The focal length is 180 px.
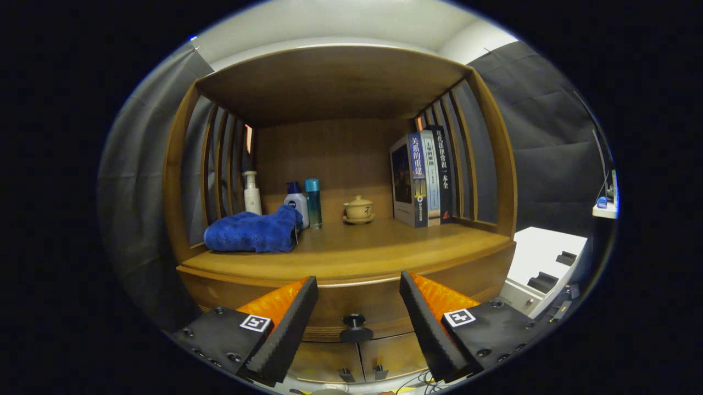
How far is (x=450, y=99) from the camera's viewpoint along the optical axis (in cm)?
31.5

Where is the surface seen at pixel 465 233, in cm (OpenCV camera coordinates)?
(21.0, 6.3, 30.0)

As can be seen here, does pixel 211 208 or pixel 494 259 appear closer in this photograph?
pixel 494 259

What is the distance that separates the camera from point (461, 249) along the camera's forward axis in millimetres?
231

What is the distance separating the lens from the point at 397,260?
22.6 cm

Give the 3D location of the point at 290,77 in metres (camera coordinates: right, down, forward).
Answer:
(-0.136, -0.300, 0.255)

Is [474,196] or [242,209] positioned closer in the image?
[474,196]

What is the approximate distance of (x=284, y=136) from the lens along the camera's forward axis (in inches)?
20.43

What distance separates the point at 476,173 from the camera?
1.044 feet

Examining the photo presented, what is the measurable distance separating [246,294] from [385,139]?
59.2cm

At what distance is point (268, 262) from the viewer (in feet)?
0.760

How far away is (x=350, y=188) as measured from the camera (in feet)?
1.828

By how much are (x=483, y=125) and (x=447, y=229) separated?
0.866ft

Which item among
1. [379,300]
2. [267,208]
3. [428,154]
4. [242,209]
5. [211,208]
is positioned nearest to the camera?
[379,300]

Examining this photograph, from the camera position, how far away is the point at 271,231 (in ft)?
0.856

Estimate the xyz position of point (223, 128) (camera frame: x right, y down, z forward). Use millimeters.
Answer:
(-315, -208, 300)

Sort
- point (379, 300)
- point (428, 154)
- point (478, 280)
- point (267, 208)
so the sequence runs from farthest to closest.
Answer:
point (267, 208)
point (428, 154)
point (478, 280)
point (379, 300)

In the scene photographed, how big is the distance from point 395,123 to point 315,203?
412 millimetres

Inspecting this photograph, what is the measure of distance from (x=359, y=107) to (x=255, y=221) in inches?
17.39

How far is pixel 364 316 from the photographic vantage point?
0.588 feet

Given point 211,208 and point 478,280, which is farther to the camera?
point 211,208

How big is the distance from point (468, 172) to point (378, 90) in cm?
30.5

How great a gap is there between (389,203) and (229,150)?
503 mm
